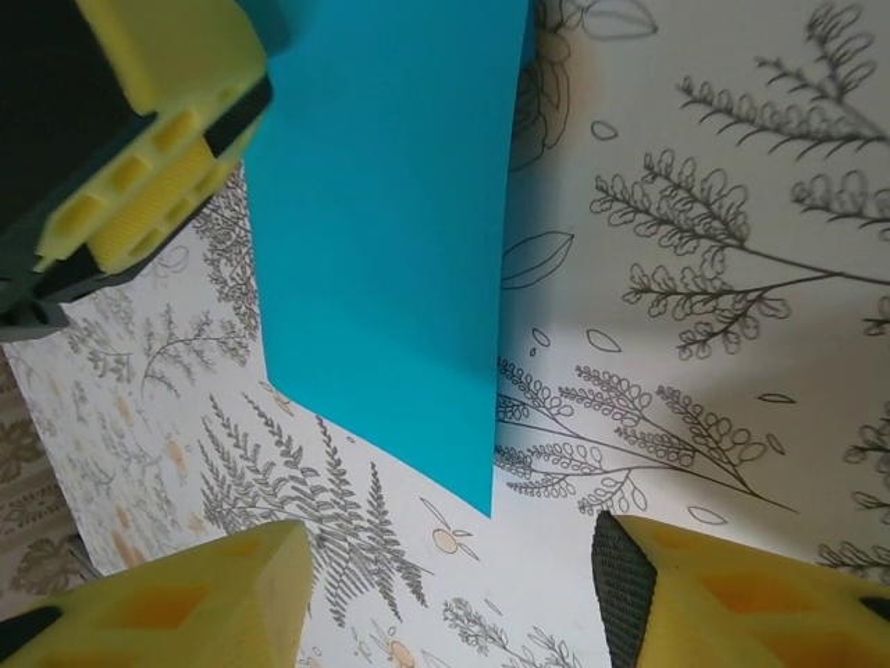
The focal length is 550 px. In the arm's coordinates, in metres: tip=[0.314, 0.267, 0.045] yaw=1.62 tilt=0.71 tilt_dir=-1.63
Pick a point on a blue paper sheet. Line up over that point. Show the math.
Blue paper sheet: pixel (381, 146)
Spot straight below the gripper: (554, 454)
Gap right in the image ≈ -0.046 m
Gap up in the image ≈ 0.062 m
Image right, in the arm's axes = (cos(yaw), sin(yaw)) = (cos(1.62), sin(1.62)) = (-0.049, 0.999)
Image up, in the arm's axes = (-sin(yaw), cos(yaw)) = (-0.999, -0.049)
Move = gap right × image right + gap up × image up = -0.046 × (-0.049, 0.999) + 0.062 × (-0.999, -0.049) = (-0.060, -0.049) m
Goal = tip + move = (0.314, 0.267) + (-0.060, -0.049) = (0.254, 0.218) m
Distance to move = √((-0.060)² + (-0.049)²) = 0.077 m
Lined up before moving (within 0.02 m)? 0.077 ≥ 0.02, so no
